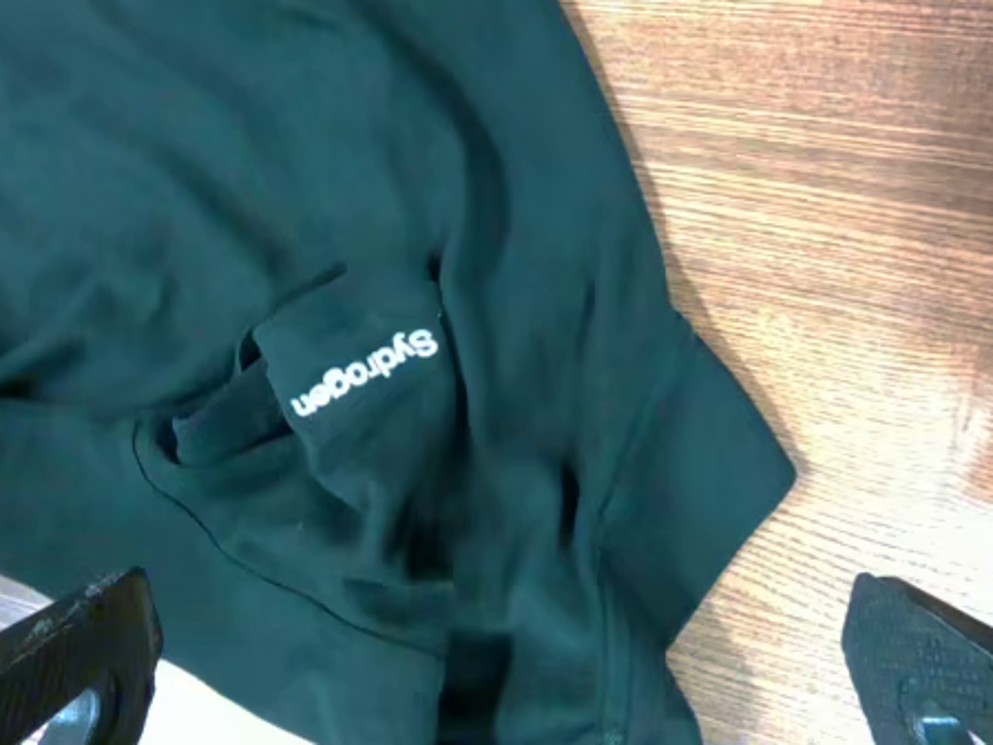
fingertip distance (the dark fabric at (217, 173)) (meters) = 0.28
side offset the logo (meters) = left by 0.06
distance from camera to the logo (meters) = 0.26
